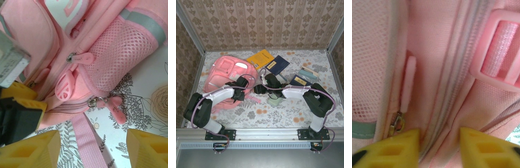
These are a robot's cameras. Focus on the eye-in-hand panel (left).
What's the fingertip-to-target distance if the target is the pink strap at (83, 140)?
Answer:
Roughly 0.096m
